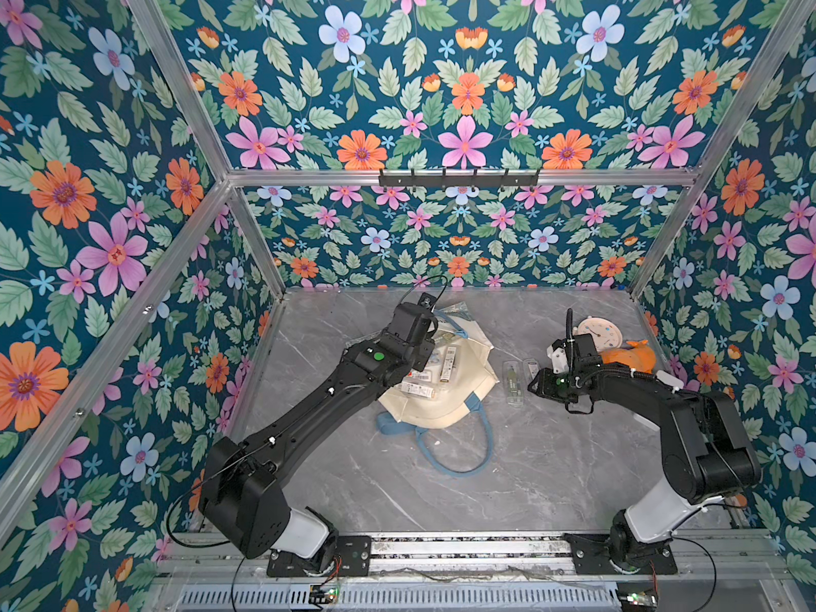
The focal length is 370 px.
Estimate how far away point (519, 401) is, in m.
0.978
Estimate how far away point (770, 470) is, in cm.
78.2
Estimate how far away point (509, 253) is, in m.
1.162
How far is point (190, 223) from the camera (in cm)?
82.5
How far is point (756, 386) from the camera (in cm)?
81.4
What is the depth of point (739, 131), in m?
0.840
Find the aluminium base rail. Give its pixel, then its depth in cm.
(391, 559), 77.2 cm
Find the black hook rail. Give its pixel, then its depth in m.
(413, 181), 0.940 m
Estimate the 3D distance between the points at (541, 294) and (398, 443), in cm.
66.5
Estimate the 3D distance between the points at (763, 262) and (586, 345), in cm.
41.2
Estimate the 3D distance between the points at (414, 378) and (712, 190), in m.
0.889
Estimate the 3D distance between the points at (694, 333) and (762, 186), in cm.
38.3
